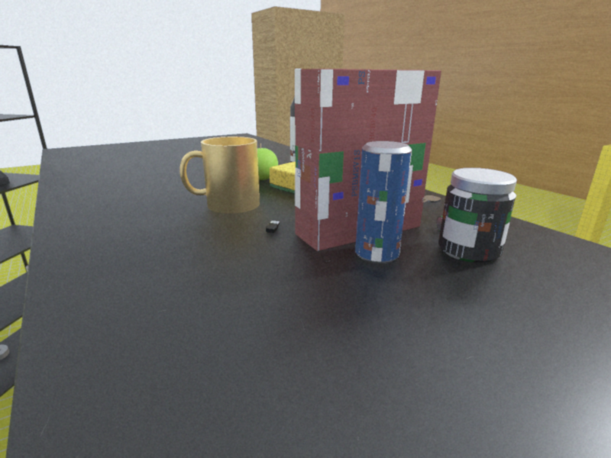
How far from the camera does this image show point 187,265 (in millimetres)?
428

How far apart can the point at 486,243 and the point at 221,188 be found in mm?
375

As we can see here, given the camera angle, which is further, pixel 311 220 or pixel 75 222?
pixel 75 222

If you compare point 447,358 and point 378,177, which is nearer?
point 447,358

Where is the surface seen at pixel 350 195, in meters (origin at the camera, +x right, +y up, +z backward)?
(0.056, 0.042, -0.458)

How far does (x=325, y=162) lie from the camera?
424 mm

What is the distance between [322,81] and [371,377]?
289 mm

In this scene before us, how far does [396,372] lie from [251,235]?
0.288 m

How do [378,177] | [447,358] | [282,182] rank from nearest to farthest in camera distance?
[447,358] → [378,177] → [282,182]

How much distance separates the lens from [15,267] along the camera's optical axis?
195.1 cm

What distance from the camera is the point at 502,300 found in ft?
1.201

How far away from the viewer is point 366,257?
434mm

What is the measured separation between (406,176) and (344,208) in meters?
0.091

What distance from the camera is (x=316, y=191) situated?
1.435ft

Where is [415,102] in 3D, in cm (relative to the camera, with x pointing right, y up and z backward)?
(13.6, 15.6, -45.7)

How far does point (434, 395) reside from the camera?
10.14 inches

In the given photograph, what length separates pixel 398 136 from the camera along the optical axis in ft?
1.517
